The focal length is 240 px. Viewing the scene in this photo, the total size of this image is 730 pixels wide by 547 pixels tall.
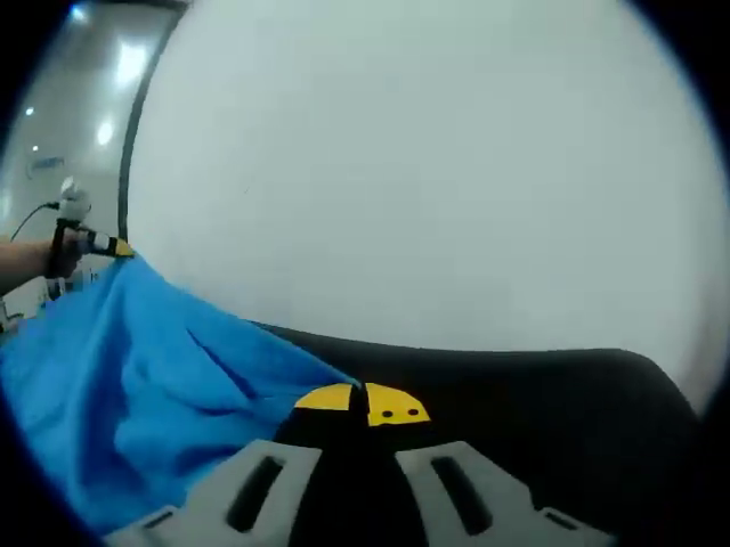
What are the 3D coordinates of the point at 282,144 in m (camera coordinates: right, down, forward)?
(-0.086, -0.135, 0.219)

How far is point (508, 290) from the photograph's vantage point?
0.160 metres

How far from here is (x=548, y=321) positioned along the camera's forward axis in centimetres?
14.9

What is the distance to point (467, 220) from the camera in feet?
0.539

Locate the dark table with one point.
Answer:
[548,388]

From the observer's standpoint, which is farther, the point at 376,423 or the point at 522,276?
the point at 522,276

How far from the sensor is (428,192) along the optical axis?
0.172 metres

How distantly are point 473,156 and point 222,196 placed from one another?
0.297m

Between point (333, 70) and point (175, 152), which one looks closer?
point (333, 70)

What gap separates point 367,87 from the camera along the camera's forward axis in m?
0.171

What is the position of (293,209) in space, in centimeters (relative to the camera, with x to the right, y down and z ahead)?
(-6.9, -6.3, 22.7)

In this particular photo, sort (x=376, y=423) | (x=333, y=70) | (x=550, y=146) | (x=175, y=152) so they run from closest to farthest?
(x=376, y=423) < (x=550, y=146) < (x=333, y=70) < (x=175, y=152)

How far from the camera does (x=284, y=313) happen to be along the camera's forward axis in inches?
10.15

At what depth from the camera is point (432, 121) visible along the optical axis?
157mm

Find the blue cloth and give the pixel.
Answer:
(137, 376)

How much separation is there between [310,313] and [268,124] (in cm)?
21.9

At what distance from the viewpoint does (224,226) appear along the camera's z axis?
28.0 cm

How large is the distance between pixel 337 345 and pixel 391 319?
0.054 metres

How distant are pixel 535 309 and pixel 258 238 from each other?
11.10 inches
